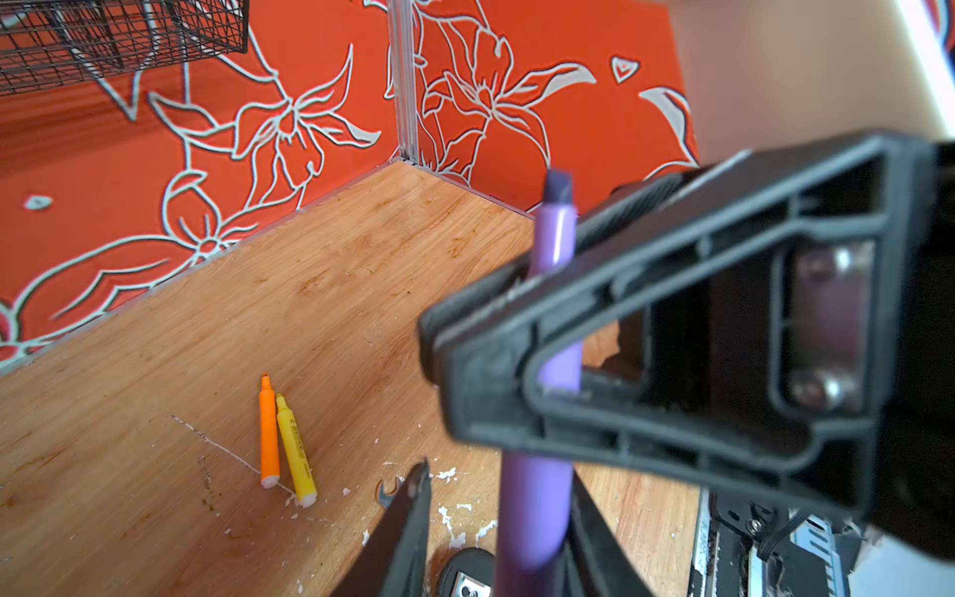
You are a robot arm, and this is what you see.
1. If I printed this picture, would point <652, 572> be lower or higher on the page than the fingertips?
Lower.
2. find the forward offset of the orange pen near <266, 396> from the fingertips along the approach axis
22 cm.
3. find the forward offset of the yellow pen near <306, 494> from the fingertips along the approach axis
14 cm.
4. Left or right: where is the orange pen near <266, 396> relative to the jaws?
Left.
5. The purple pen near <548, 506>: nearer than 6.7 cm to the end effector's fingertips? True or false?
True.
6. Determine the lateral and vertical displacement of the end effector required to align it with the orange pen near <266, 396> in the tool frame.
Left 24 cm, then down 18 cm.
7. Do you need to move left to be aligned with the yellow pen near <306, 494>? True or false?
True.
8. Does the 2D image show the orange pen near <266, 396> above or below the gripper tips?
Above.
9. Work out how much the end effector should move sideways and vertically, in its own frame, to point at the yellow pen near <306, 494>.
Left 17 cm, then down 22 cm.
